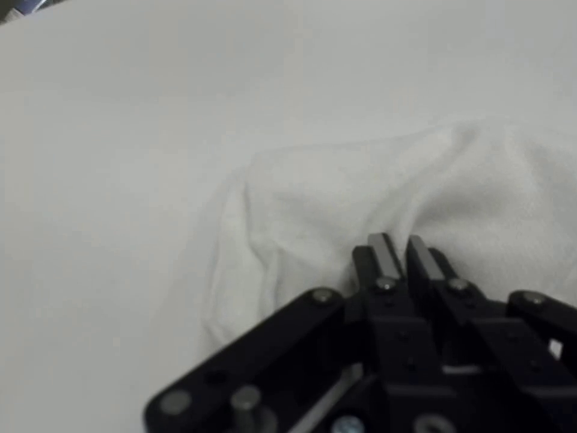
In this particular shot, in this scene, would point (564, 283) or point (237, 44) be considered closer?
point (564, 283)

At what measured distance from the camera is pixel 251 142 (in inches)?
9.09

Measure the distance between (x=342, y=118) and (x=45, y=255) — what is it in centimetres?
16.4

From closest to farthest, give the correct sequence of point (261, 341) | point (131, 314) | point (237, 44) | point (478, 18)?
point (261, 341), point (131, 314), point (478, 18), point (237, 44)

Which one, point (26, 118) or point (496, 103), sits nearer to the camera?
point (496, 103)

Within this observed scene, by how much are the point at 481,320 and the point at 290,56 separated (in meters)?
0.196

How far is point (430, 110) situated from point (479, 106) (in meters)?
0.023

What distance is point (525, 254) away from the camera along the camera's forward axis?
5.96 inches

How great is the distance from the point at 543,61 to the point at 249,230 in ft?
0.547

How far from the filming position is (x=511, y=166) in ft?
0.527

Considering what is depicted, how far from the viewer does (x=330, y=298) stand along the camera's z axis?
0.117 m

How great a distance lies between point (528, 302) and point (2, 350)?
21.8 centimetres

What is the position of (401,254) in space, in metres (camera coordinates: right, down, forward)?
(0.043, 0.014, 0.163)

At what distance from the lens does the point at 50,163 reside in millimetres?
257

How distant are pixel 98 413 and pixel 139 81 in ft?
0.608

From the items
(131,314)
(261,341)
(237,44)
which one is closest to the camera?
(261,341)

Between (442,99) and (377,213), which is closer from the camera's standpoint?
(377,213)

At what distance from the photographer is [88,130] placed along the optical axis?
263mm

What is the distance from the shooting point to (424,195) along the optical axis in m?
0.165

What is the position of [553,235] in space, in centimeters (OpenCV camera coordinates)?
(9.5, 0.7, 15.2)

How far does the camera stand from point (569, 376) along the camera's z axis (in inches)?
3.31

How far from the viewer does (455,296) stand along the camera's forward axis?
0.123m

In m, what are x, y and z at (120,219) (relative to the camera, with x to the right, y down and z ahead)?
(-0.084, 0.001, 0.228)
